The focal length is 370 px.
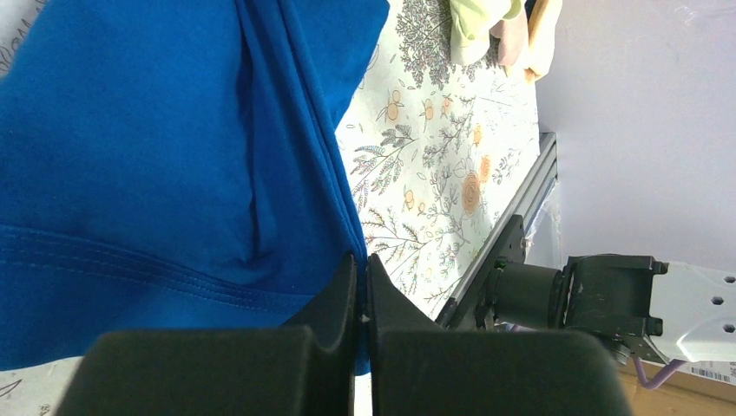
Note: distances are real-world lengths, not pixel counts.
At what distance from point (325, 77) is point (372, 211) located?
0.301 feet

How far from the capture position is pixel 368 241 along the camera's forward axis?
0.756ft

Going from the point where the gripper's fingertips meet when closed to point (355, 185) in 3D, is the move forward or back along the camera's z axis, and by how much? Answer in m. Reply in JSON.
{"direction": "forward", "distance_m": 0.067}

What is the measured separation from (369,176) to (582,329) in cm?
22.0

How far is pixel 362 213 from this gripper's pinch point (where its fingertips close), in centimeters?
7.7

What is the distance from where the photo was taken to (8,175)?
0.305 feet

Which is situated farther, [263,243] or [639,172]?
[639,172]

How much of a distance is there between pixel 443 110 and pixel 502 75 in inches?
5.64

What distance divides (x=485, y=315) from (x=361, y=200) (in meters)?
0.20

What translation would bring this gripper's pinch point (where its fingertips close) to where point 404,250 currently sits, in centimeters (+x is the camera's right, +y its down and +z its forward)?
(2.7, 0.8, 11.6)

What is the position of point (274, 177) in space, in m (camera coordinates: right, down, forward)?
(-0.037, -0.014, 0.146)

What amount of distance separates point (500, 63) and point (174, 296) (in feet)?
1.08

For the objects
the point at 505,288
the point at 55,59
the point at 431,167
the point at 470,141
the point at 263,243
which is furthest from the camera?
the point at 505,288

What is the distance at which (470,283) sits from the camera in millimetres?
360

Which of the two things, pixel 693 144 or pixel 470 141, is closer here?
pixel 470 141

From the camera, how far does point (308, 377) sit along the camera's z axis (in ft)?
0.12

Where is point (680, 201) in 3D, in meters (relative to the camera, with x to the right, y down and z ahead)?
(0.456, -0.016, 0.543)

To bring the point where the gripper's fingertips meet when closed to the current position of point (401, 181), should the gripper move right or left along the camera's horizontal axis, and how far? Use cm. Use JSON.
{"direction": "right", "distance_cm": 2.3}

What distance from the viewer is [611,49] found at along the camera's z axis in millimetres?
487

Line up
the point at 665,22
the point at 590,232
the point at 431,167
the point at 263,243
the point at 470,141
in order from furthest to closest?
the point at 590,232 > the point at 665,22 > the point at 470,141 > the point at 431,167 > the point at 263,243

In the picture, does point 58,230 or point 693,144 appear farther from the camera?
point 693,144

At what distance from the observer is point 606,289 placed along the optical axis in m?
0.30

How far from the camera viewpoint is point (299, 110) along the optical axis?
138mm

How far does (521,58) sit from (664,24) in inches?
10.00

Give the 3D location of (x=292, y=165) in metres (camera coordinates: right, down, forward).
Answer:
(-0.030, -0.018, 0.143)

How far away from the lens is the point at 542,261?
0.57 m

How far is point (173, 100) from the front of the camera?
0.395 ft
